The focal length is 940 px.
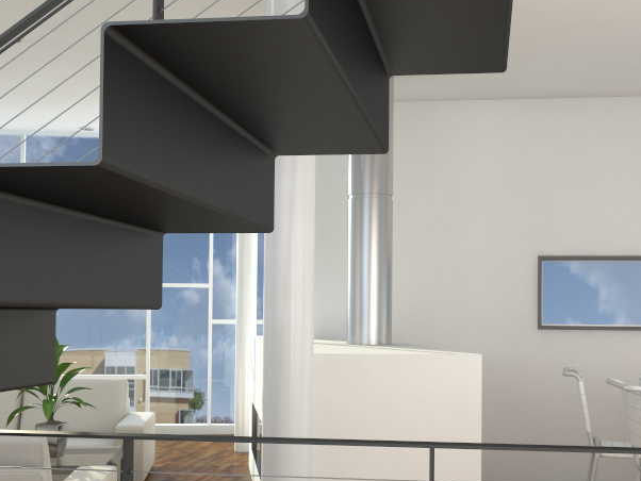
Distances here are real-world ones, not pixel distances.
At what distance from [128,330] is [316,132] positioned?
20.3 feet

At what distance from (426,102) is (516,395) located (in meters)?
1.72

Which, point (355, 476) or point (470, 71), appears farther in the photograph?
point (355, 476)

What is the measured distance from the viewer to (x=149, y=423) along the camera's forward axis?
5682mm

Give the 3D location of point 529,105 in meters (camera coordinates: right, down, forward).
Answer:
(1.17, -0.75, 5.27)

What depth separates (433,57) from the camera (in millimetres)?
1872

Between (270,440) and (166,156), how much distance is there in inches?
35.8

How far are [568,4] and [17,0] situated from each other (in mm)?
2454

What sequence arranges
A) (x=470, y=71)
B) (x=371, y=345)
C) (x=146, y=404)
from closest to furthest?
(x=470, y=71) → (x=371, y=345) → (x=146, y=404)

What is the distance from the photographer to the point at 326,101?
1.52 m

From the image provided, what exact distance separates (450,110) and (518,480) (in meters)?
2.10

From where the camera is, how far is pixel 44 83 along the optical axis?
5.97 meters

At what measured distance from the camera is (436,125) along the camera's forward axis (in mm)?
5359

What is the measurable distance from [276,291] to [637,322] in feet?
10.2

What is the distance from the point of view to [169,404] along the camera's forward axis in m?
7.69

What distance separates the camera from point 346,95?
58.1 inches

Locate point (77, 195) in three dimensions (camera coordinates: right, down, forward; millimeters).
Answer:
(-361, -66, 1418)

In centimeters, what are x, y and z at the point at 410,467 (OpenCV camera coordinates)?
(33, 83, 341)

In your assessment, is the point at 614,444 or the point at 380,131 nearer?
the point at 380,131

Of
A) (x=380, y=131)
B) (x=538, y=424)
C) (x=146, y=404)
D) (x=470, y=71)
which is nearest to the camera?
(x=380, y=131)

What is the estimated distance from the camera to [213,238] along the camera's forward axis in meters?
7.83

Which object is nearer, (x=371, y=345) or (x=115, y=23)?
(x=115, y=23)

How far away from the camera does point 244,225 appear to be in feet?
6.09
